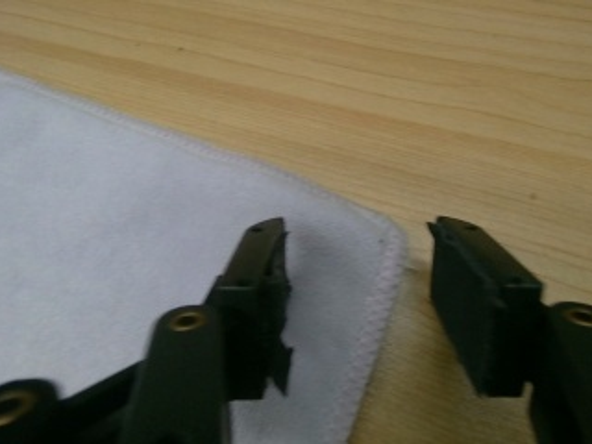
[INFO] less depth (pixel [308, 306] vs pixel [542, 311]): pixel [542, 311]
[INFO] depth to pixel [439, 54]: 15 cm
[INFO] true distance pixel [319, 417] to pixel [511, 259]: 6 cm
